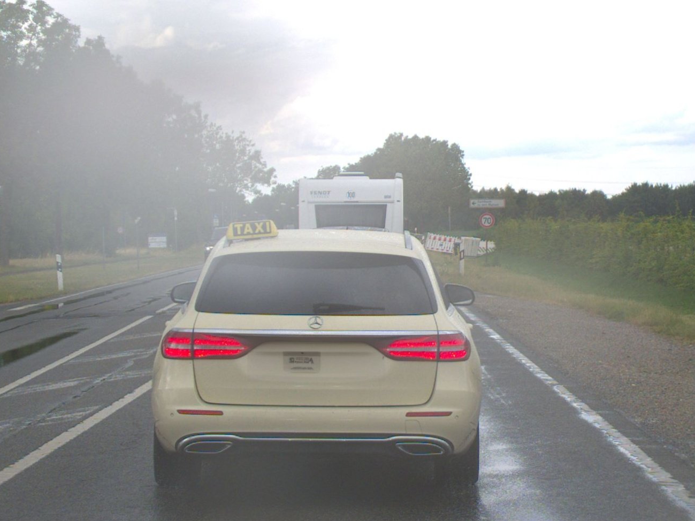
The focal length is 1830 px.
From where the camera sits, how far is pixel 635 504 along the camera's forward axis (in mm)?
9886

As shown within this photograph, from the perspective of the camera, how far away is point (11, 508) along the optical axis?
9861 millimetres

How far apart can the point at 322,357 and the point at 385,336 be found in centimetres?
34

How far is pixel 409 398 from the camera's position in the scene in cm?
935

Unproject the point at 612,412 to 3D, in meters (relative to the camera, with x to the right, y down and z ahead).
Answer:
(2.15, 1.22, 14.83)

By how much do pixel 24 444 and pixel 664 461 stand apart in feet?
14.2

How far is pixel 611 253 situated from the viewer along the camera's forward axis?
192 ft

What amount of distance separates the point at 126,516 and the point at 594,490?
2795 millimetres

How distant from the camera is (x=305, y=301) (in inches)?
371

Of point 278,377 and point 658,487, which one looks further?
point 658,487

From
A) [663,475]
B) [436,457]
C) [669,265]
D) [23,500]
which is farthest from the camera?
[669,265]

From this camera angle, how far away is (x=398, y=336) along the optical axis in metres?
9.36

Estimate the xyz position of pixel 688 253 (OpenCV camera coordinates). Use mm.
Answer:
(8167, -162, 43784)

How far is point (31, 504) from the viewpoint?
1006 centimetres

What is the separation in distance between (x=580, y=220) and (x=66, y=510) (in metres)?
60.3

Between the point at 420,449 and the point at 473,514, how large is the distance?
0.56 metres

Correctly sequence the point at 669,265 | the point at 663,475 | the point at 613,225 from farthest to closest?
the point at 613,225 > the point at 669,265 > the point at 663,475

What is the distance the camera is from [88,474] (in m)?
11.2

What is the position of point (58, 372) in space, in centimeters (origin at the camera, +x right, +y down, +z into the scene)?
(-307, 118, 1951)

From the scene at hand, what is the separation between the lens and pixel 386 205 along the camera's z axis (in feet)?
129

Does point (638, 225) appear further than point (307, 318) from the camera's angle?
Yes

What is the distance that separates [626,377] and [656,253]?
30.4 m

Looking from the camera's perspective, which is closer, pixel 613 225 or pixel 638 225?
pixel 638 225
